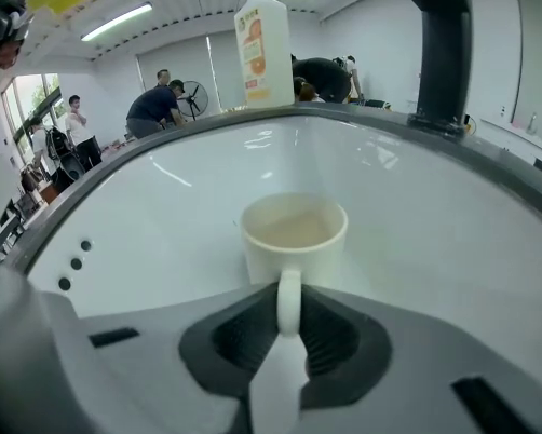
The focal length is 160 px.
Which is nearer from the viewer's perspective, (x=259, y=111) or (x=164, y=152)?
(x=164, y=152)

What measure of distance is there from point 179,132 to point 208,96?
4073mm

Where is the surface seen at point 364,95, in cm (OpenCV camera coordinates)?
(177.1, -238.4, 236.2)

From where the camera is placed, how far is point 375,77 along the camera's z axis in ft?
6.325

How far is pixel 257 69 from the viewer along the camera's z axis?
235 mm

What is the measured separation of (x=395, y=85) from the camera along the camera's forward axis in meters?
1.667

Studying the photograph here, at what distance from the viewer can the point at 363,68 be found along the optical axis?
6.708 feet

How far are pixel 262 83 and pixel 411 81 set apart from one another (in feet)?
9.506

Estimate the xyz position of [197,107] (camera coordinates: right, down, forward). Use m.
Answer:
(-1.694, -2.369, 3.040)

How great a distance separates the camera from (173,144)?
22.5 centimetres

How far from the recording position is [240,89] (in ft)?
10.304

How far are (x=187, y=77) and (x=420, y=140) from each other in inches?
175.32

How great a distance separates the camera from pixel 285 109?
250 mm

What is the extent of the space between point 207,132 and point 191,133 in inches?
1.03

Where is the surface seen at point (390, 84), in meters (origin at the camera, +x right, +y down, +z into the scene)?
(1.901, -2.178, 1.743)

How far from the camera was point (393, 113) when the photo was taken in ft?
0.452

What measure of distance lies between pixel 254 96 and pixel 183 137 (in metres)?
0.164

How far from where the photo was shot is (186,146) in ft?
0.742

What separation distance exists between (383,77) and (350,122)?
3.278m
